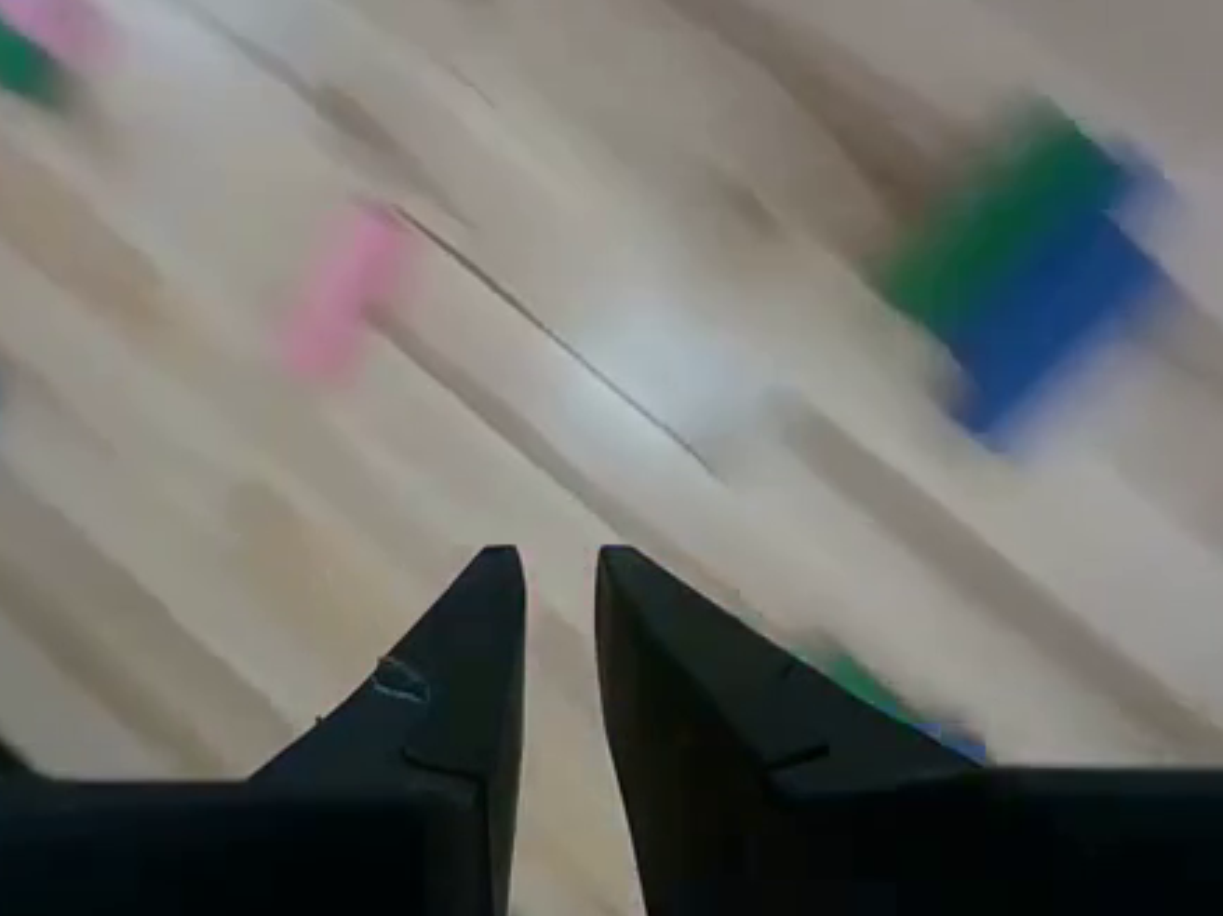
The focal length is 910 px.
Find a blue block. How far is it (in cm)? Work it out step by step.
Position in the image: (1093, 277)
Endpoints: (1007, 293), (1072, 358)
Span in the image = √((1072 − 1007)² + (358 − 293)²) = 92 px
Physical span ≈ 3.1 cm
Depth = focal length × physical span / span in the image = 910 × 3.1 / 92 = 30.7 cm
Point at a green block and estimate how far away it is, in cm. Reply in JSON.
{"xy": [1056, 177], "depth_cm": 29.3}
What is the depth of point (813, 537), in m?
0.339
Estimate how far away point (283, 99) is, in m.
0.367
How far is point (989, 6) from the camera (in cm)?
28.9
